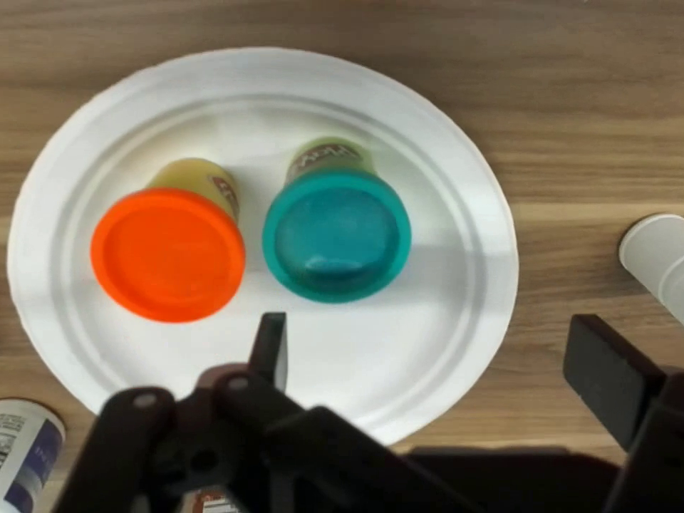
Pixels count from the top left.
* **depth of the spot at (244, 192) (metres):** 0.222
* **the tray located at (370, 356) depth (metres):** 0.277
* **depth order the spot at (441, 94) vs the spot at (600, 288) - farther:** spot at (600, 288)
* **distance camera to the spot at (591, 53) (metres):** 0.203
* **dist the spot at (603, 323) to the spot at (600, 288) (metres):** 0.131
